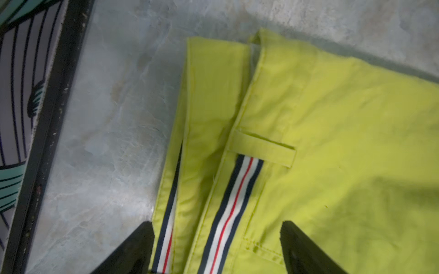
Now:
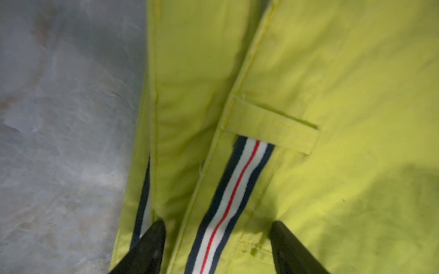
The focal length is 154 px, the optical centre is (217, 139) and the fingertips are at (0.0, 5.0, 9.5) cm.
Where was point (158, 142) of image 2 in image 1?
[187, 159]
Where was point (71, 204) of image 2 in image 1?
[117, 208]
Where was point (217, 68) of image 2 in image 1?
[224, 113]
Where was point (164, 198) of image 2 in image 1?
[187, 201]
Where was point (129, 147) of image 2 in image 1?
[161, 165]
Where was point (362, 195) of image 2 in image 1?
[342, 202]
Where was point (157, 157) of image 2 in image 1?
[185, 170]
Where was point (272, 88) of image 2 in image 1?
[258, 124]
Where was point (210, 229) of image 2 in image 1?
[221, 225]
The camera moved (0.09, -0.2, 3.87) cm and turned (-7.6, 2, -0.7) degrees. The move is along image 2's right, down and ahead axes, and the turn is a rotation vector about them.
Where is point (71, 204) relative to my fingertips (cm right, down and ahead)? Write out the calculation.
Match in image 1: (117, 208)
Lens distortion: small
Corrected for the turn = (117, 208) rotated by (7.6, -2, 0.7) degrees = (114, 185)
Shift in x = 114 - 71 = 43 px
Pixels from centre = 114 - 217 = -103 px
Depth = (focal length * move right - pixels from centre * move ahead) / shift = (154 * 0.09 - (-103) * 3.87) / 43 = (13.86 - (-398.61)) / 43 = 412.47 / 43 = 9.6 cm
Right of the camera ~ -9.1 cm
Down from the camera ~ 3.9 cm
From the fingertips = (right, down, depth) - fingertips = (-9.1, 3.9, 9.6) - (0.0, 5.0, 9.5) = (-9.1, -1.1, 0.1) cm
Would closing now pinch that exact spot? no
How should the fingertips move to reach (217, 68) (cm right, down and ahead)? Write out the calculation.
Match in image 1: (224, 113)
Lens distortion: small
Corrected for the turn = (224, 113) rotated by (7.6, -2, 0.7) degrees = (219, 91)
Shift in y = 91 - 68 = 23 px
Pixels from centre = 91 - 139 = -48 px
Depth = (focal length * move down - pixels from centre * move ahead) / shift = (154 * (-0.2) - (-48) * 3.87) / 23 = (-30.8 - (-185.76)) / 23 = 154.96 / 23 = 6.7 cm
Right of the camera ~ 0.0 cm
Down from the camera ~ -2.9 cm
From the fingertips = (right, down, depth) - fingertips = (0.0, -2.9, 6.7) - (0.0, 5.0, 9.5) = (0.0, -7.9, -2.8) cm
Would closing now pinch that exact spot? no
